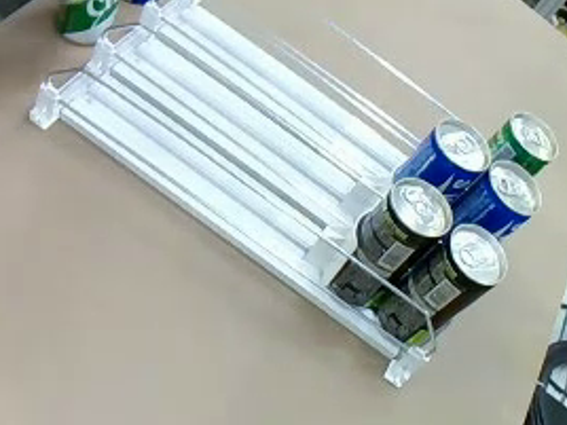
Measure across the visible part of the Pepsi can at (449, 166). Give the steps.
True size ≈ 5.1 cm
Edges: (421, 142), (471, 185)
Size in pixels = √((471 - 421)² + (185 - 142)²) = 66 px
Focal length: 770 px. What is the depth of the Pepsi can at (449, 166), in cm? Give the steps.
Distance = focal length · true size / size in pixels = 770 · 5.1 / 66 = 59.5 cm
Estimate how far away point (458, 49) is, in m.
0.900
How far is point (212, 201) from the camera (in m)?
0.623
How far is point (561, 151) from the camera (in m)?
0.895
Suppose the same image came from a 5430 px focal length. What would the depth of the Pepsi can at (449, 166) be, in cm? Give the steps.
Distance = focal length · true size / size in pixels = 5430 · 5.1 / 66 = 419.6 cm
